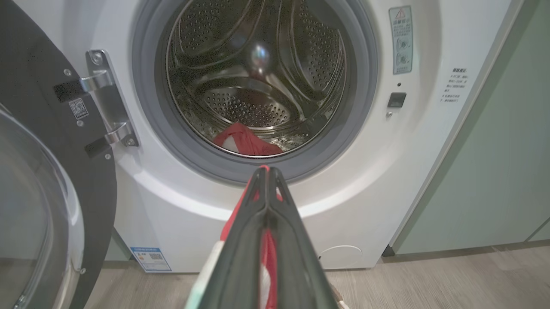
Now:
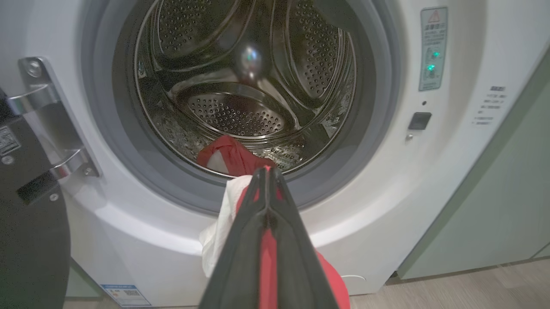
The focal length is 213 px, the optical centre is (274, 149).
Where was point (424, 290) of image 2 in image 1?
[421, 269]
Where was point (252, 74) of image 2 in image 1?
[260, 70]
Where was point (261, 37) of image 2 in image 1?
[269, 36]
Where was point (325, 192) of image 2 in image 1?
[320, 163]
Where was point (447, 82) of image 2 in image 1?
[417, 66]
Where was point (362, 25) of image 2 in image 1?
[342, 22]
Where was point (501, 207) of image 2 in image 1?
[484, 183]
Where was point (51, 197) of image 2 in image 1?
[106, 156]
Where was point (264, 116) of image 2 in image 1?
[272, 108]
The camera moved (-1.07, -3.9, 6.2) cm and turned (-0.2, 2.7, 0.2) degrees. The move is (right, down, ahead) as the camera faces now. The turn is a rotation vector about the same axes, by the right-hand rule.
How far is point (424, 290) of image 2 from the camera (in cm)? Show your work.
Match in image 1: (421, 269)
Lens distortion: too large to triangulate
Estimated depth ≈ 54.2 cm
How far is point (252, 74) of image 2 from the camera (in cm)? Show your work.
Match in image 1: (260, 70)
Lens distortion: small
With the camera's turn undone = (260, 70) rotated by (0.2, -2.7, -0.2) degrees = (250, 69)
Disparity in y = 69 − 74 = -5 px, too small to triangulate
Estimated depth ≈ 57.7 cm
